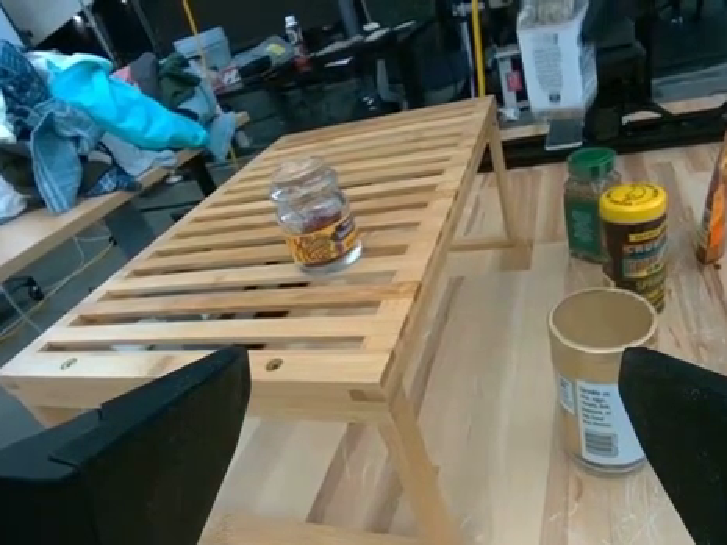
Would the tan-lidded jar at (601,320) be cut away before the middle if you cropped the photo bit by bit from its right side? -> Yes.
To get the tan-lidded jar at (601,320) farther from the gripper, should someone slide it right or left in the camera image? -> Right.
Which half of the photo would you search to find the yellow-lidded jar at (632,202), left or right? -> Right.
